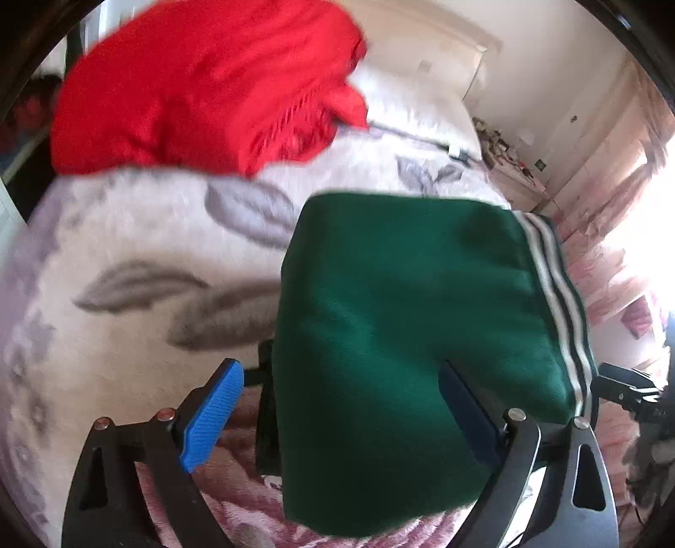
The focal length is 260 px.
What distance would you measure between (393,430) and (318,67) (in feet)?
2.239

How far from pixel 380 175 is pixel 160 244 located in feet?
1.387

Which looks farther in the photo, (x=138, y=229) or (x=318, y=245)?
(x=138, y=229)

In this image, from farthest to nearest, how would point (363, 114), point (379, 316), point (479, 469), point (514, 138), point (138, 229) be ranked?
point (514, 138) → point (363, 114) → point (138, 229) → point (379, 316) → point (479, 469)

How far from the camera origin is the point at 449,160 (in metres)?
0.636

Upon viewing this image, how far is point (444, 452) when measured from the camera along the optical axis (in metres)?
0.095

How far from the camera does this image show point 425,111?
0.664 metres

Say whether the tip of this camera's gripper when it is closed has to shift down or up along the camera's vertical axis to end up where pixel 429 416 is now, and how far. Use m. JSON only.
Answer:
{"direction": "down", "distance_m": 0.027}

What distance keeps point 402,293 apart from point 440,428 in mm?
77

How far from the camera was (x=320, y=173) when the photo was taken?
44.8 cm

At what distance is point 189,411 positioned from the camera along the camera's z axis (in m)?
0.067

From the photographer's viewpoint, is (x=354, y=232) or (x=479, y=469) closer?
(x=479, y=469)

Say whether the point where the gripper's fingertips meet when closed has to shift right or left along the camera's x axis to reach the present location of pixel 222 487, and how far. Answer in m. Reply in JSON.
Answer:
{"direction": "left", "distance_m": 0.116}

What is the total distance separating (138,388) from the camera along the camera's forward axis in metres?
0.200

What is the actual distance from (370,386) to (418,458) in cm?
4.3

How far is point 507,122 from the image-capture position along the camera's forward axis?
3.498 ft

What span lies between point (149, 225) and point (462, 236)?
39.3 cm

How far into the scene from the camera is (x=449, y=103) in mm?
709

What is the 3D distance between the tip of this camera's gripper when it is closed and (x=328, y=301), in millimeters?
28

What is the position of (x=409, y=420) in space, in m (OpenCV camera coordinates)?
(0.033, 0.063, 0.106)

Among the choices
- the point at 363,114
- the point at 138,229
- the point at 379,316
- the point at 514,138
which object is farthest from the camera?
the point at 514,138

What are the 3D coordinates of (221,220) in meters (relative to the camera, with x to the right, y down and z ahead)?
(-0.171, -0.097, 0.341)

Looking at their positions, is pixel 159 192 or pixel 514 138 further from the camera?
pixel 514 138

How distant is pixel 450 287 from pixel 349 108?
0.590m

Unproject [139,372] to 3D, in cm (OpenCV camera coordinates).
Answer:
(-21.9, 9.5, 20.9)

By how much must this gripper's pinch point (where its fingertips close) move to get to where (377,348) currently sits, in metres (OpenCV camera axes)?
(0.020, -0.004, -0.004)

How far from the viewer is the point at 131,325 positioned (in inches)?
9.04
